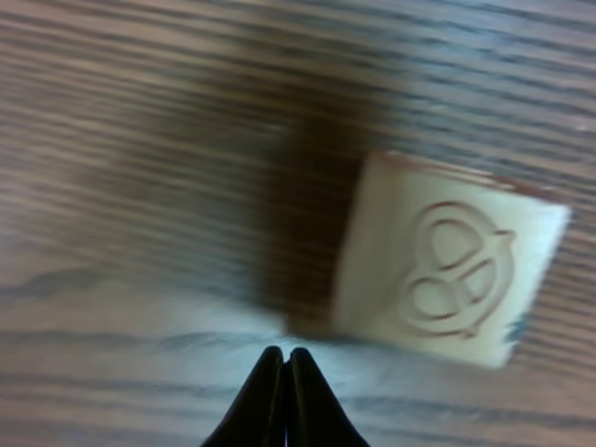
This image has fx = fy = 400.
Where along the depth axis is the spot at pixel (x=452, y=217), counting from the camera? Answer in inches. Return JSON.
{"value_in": 3.7}
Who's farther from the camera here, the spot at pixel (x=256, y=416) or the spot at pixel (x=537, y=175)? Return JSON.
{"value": "spot at pixel (x=537, y=175)"}
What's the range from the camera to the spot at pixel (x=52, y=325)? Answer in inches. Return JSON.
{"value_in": 4.5}
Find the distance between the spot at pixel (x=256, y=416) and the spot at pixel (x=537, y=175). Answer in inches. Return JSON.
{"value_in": 3.0}
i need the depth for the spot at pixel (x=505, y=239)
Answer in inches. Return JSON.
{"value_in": 3.7}
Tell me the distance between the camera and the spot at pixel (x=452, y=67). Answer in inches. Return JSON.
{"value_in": 3.3}
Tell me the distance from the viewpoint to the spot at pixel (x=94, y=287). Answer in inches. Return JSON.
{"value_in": 4.3}
